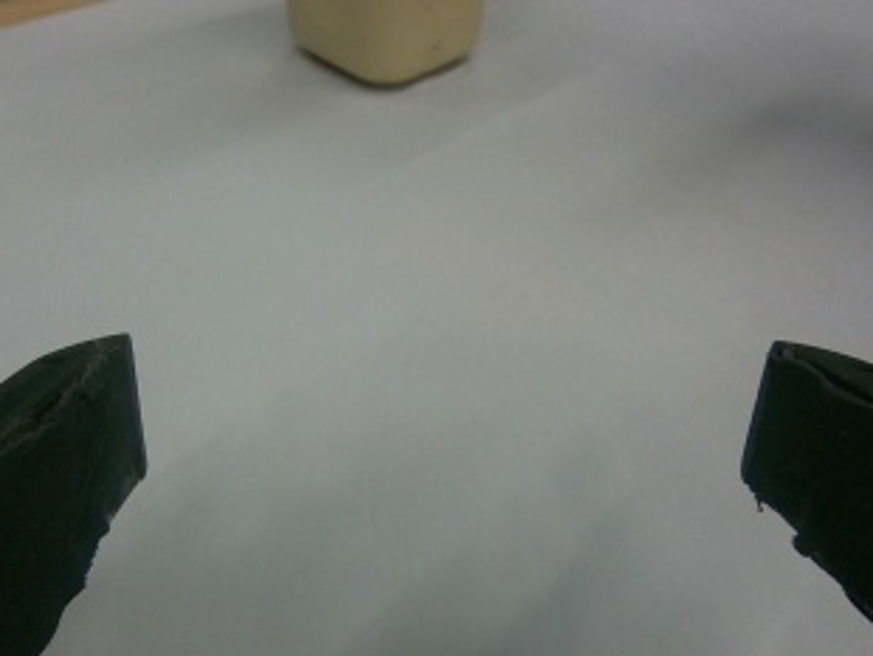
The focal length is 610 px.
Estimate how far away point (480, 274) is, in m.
0.222
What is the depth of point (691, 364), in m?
0.198
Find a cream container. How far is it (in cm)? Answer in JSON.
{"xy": [387, 38], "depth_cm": 28.4}
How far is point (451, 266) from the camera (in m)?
0.224
